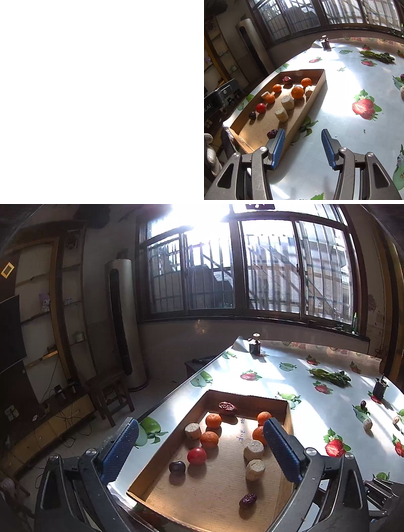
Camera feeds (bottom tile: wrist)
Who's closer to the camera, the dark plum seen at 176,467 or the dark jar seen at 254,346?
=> dark plum
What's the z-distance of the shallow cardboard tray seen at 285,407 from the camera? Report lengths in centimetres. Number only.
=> 31.4
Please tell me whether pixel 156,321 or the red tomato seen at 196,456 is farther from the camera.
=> pixel 156,321
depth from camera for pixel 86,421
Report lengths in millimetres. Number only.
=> 1345
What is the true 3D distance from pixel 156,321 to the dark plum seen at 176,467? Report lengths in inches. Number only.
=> 73.8
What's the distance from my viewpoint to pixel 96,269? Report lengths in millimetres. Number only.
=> 1254
